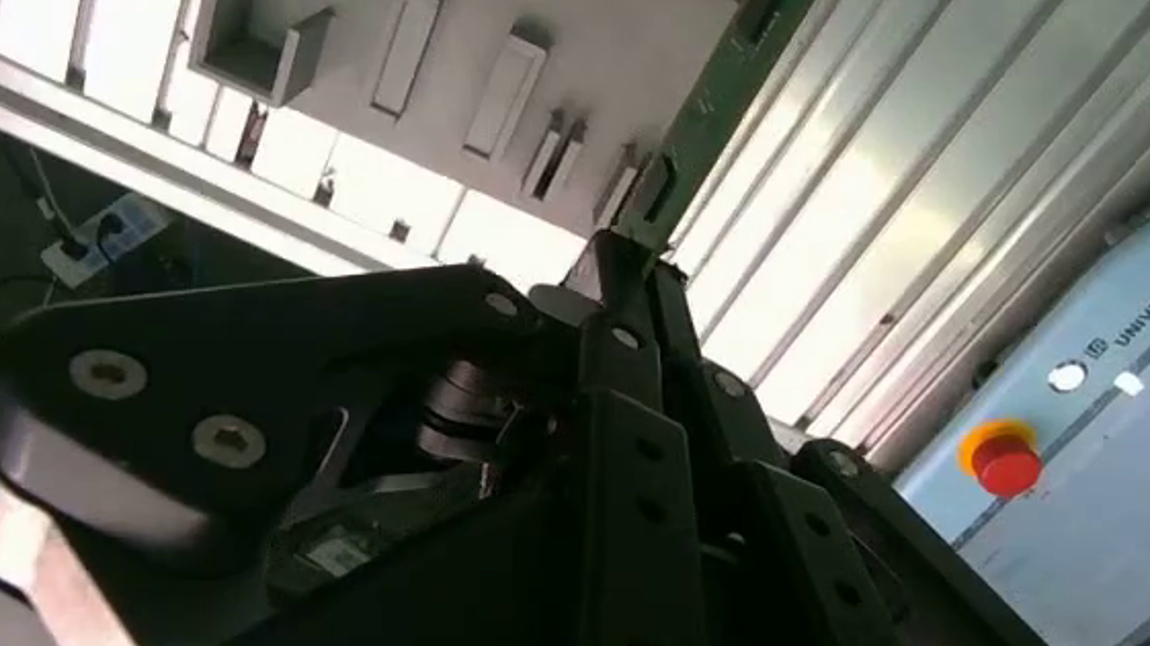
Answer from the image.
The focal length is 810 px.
**In a left-to-right scan of the image, is the pale pendant met after or before the midpoint?**
after

**If this image were displayed mirrored, would the pale pendant show up on the left or right half?**
left

**I want a half-size crop that includes the red button at pixel 1003,456. Which half do I discard, right or left?**
left

